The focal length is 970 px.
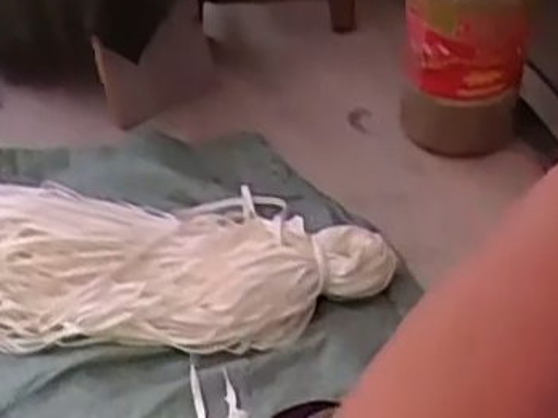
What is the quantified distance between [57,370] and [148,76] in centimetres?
47.6

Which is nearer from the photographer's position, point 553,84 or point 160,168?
point 160,168

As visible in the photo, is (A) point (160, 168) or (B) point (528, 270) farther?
(A) point (160, 168)

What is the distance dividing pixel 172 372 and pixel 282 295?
139 mm

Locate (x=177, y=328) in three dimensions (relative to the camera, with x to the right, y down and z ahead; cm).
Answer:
(-10.5, 12.4, 99.8)

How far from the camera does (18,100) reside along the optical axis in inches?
53.21

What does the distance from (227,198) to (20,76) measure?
478 mm

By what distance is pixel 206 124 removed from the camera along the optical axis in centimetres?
139.2

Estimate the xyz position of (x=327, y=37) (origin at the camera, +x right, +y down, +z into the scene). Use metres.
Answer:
(0.075, -0.266, 1.500)

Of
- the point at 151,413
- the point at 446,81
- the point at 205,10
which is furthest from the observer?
the point at 205,10

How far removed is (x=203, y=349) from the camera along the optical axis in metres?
1.00

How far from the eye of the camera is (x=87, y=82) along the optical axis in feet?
4.48

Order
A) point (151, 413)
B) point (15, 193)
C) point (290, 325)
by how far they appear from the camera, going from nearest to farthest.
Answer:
point (151, 413) < point (290, 325) < point (15, 193)

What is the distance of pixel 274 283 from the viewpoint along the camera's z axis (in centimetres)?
101.4

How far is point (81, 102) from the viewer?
1379 millimetres

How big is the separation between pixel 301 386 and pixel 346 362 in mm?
63

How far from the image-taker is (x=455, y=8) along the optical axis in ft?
3.95

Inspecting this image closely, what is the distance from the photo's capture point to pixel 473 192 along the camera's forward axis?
1228mm

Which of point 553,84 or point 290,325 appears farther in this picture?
point 553,84

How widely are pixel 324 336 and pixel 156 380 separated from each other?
18.6 centimetres

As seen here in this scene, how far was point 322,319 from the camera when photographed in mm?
1047

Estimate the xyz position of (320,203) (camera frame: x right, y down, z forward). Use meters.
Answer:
(0.052, -0.007, 1.195)

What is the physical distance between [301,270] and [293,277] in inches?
0.43
